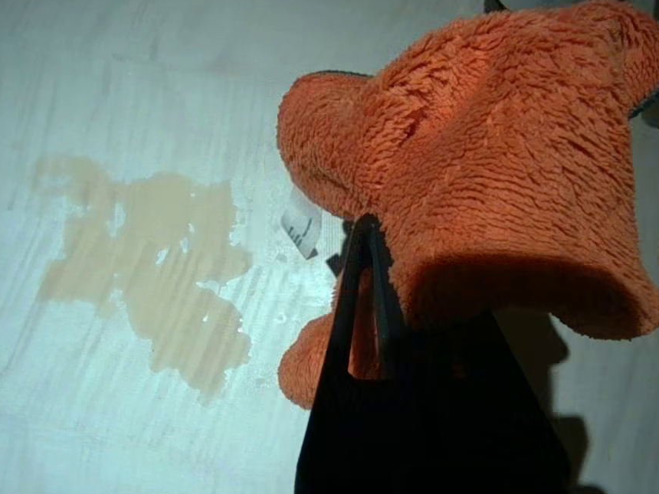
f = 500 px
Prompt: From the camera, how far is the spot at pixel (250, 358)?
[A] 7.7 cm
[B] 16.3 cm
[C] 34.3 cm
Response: [C] 34.3 cm

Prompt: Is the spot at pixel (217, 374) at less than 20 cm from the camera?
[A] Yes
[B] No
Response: [B] No

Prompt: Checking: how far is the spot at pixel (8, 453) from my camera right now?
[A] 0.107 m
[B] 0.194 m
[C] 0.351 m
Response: [C] 0.351 m

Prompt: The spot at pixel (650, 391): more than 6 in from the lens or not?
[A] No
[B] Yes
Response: [B] Yes

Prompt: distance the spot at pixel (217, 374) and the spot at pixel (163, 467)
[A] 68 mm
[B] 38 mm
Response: [A] 68 mm

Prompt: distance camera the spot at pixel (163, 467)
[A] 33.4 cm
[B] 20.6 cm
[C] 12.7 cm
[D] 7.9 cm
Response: [A] 33.4 cm

